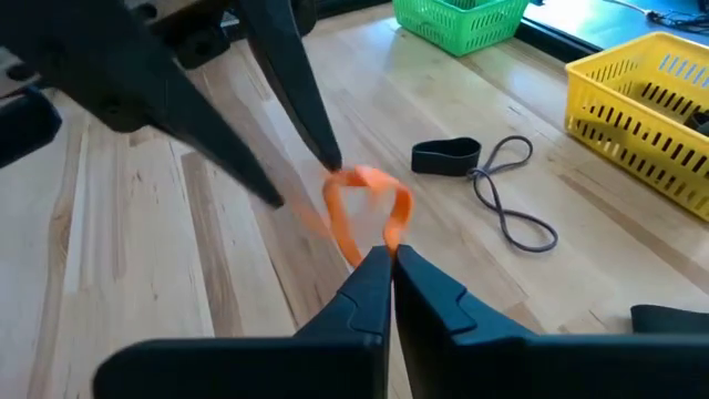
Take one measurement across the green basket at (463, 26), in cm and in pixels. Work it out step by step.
Real size ≈ 13.4 cm
Edges: (406, 28), (516, 28)
Apparent size = 516 − 406 = 110 px
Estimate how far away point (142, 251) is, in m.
0.255
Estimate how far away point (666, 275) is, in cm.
21.6
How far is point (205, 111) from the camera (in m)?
0.099
